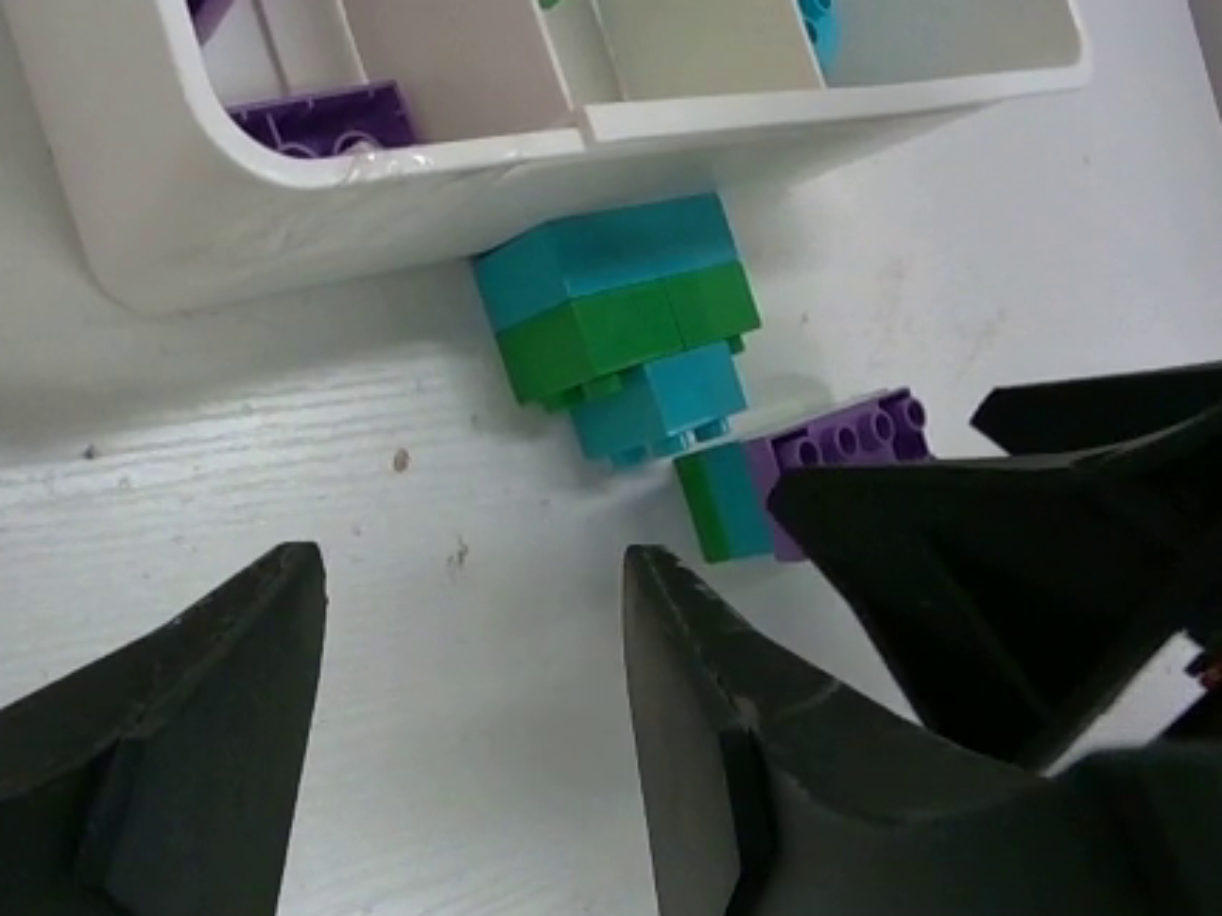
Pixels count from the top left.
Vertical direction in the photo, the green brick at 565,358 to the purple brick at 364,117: up.
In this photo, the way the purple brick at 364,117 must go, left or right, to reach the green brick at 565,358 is right.
